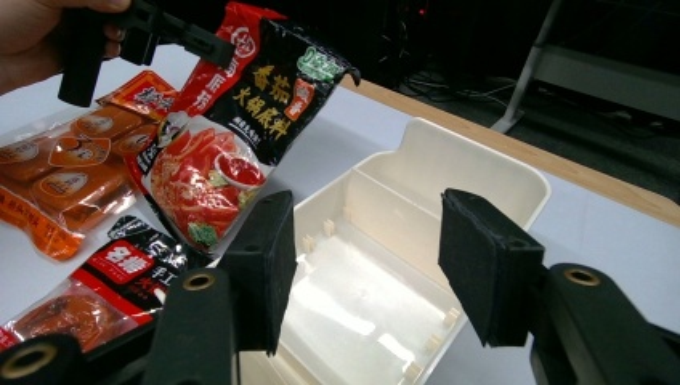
depth at the orange packet located at (x=64, y=169)	33.3 cm
d_depth(the spot at pixel (x=611, y=199), the cream box located at (x=385, y=265))	9.7 cm
sensor-to-spot at pixel (x=146, y=68) distance	54.8 cm
the spot at pixel (x=311, y=315) depth	25.6 cm
far object the spot at pixel (x=28, y=127) vs the spot at pixel (x=77, y=149)	the spot at pixel (x=28, y=127)
the spot at pixel (x=470, y=178) distance to camera	28.3 cm
viewer distance to the spot at pixel (x=252, y=32)	29.9 cm
